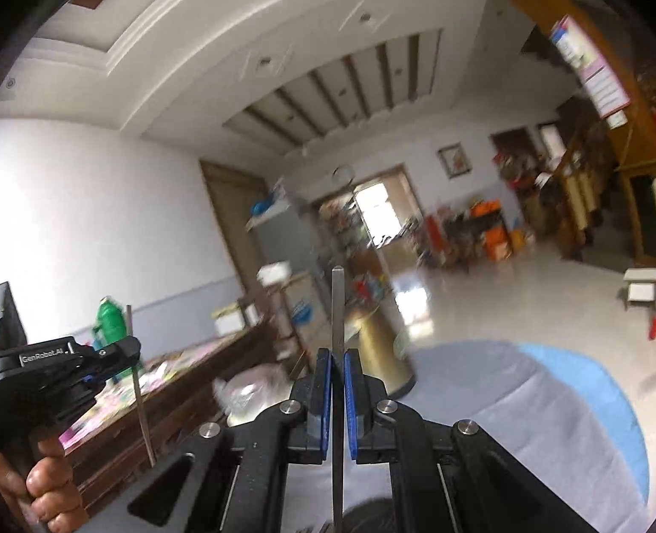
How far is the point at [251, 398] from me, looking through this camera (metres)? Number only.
0.472
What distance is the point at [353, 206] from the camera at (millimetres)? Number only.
4719
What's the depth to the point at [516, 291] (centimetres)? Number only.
210.0
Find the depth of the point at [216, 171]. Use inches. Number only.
115.0
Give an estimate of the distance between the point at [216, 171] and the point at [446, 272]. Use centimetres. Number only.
381.2
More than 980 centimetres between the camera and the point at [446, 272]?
Nope
